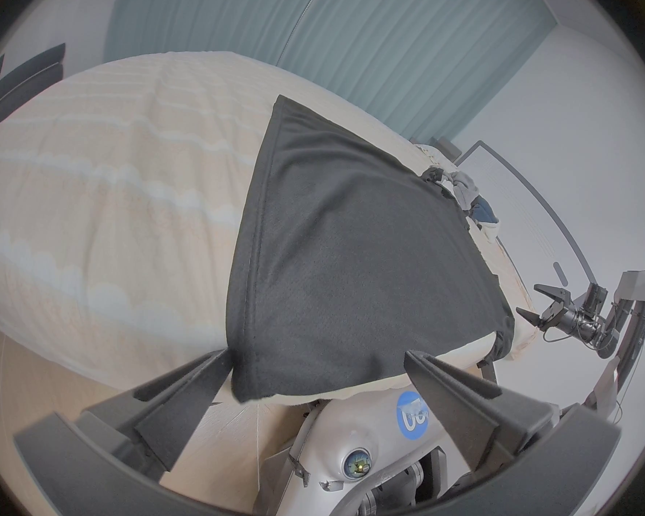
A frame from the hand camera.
Operator: Could you figure out which of point <203, 179> and point <265, 373> is farther away? Reply in plain English.
Robot: That would be point <203, 179>.
Operator: which one closer to camera, point <264, 354> or point <338, 169>? Reply in plain English.
Robot: Point <264, 354> is the nearer one.
Operator: Identify the one closer to the camera: point <264, 230> or point <321, 437>. Reply in plain English.
Robot: That's point <264, 230>.
